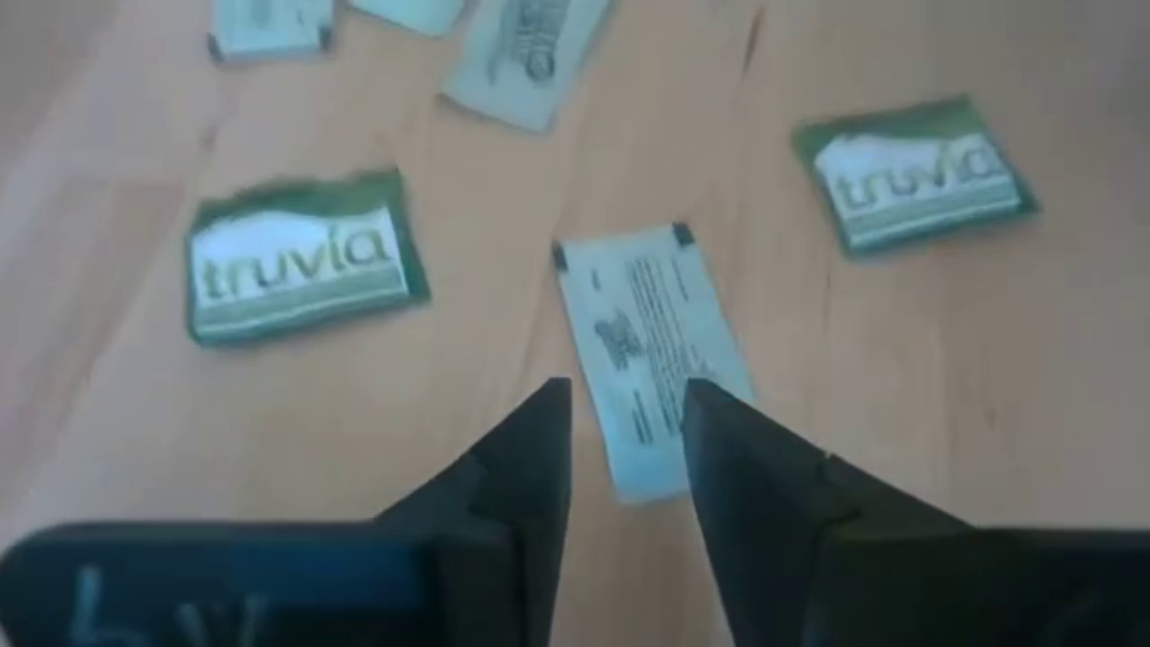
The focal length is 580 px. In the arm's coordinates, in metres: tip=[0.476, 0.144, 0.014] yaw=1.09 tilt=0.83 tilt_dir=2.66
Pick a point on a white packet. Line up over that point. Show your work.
White packet: at (642, 367)
Where the gripper would land: (626, 442)
Error right in the picture ~ 0.005 m
Error up in the picture ~ 0.017 m
Picture right, in the arm's axes = (cos(yaw), sin(yaw)) = (cos(1.09), sin(1.09)) = (0.462, 0.887)
Picture up, in the arm's axes = (-sin(yaw), cos(yaw)) = (-0.887, 0.462)
Move = error right * picture right + error up * picture up = 0.005 * (0.462, 0.887) + 0.017 * (-0.887, 0.462) = (-0.013, 0.012) m
Goal = tip + move = (0.476, 0.144) + (-0.013, 0.012) = (0.463, 0.156) m
Length of the move = sqrt((-0.013)**2 + 0.012**2) = 0.018 m
Lined up to begin with (within 0.02 m)? 0.018 < 0.02, so yes
